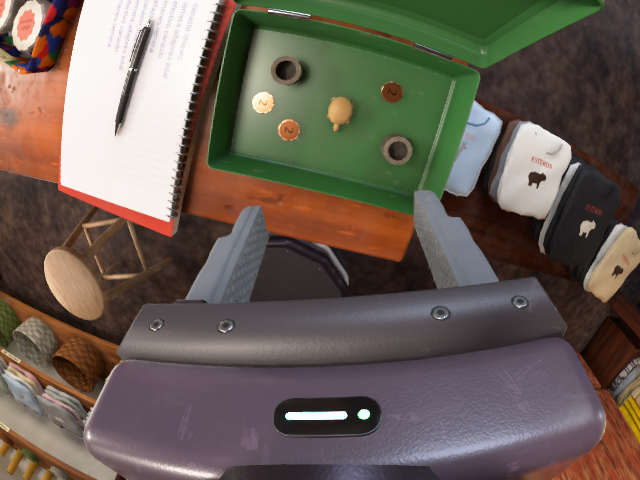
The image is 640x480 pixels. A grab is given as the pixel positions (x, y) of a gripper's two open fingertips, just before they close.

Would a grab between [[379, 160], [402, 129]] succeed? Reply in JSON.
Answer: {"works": true}

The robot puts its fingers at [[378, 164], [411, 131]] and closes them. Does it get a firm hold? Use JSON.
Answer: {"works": true}

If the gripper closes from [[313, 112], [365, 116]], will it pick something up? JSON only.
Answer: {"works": true}

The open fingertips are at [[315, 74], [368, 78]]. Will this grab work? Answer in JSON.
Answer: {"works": false, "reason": "misses"}

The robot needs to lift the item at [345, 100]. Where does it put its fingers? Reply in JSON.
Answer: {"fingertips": [[318, 110], [360, 117]]}

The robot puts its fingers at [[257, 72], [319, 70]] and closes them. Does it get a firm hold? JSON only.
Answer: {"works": true}

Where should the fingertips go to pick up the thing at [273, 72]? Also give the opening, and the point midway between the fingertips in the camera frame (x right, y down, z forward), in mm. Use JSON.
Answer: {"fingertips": [[279, 92], [298, 49]], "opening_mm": 52, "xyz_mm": [-34, -181, 314]}

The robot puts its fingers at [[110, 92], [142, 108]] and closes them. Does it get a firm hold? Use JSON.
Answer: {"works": true}

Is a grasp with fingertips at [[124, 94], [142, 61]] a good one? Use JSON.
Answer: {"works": false, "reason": "too_narrow"}

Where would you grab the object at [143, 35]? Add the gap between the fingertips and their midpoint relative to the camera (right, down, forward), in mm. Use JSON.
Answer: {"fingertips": [[122, 76], [142, 83]], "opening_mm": 30, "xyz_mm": [-210, -179, 289]}

